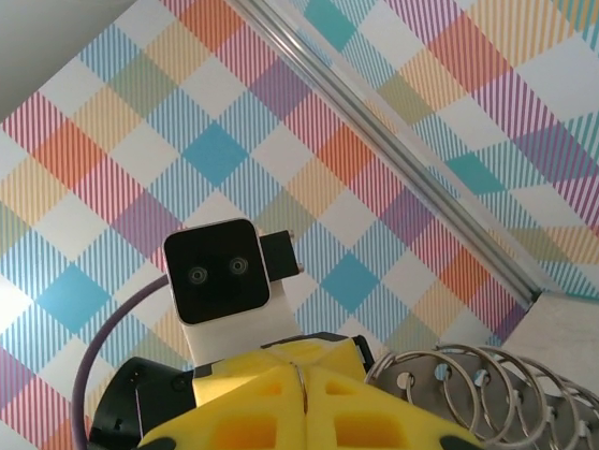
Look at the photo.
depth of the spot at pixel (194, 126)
around 75.9 centimeters
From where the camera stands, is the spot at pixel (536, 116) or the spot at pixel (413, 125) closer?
the spot at pixel (536, 116)
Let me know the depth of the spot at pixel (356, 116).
around 80.2 centimeters
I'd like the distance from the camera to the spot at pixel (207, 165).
around 76.2 centimeters
